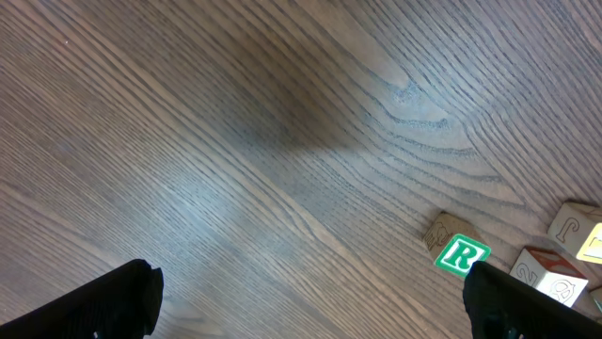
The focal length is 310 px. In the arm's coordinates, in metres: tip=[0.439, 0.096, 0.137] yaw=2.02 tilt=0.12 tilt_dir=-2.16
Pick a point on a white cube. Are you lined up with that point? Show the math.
White cube: pixel (576, 227)
Going straight down, the gripper lands at: (313, 149)
Error right in the image ≈ 0.186 m
Error up in the image ≈ -0.044 m
Image right, in the arm's axes = (cos(yaw), sin(yaw)) = (cos(2.02), sin(2.02)) = (-0.434, 0.901)
Image up, in the arm's axes = (-sin(yaw), cos(yaw)) = (-0.901, -0.434)
Move = error right * image right + error up * image up = 0.186 * (-0.434, 0.901) + (-0.044) * (-0.901, -0.434) = (-0.041, 0.187) m
Target = tip + move = (0.439, 0.096) + (-0.041, 0.187) = (0.398, 0.283) m
Distance to move = sqrt((-0.041)^2 + 0.187^2) = 0.191 m
Lined up (within 0.02 m)? 0.191 >= 0.02, so no
